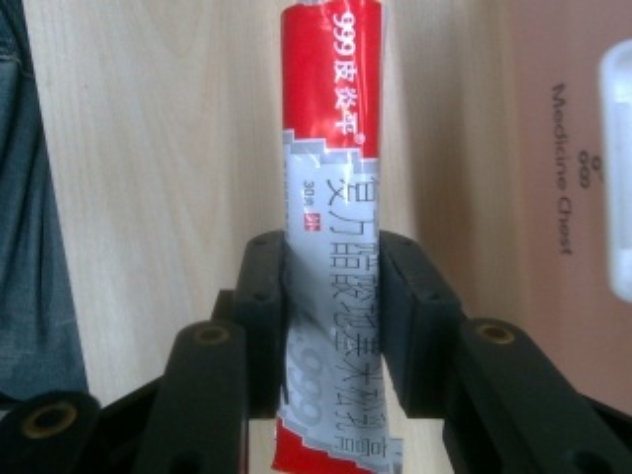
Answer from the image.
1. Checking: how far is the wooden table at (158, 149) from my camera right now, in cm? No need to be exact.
17 centimeters
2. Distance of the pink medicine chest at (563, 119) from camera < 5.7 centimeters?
no
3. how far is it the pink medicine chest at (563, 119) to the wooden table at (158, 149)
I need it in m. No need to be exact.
0.14 meters
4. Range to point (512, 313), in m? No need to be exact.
0.19 meters
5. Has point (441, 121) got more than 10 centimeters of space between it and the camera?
yes
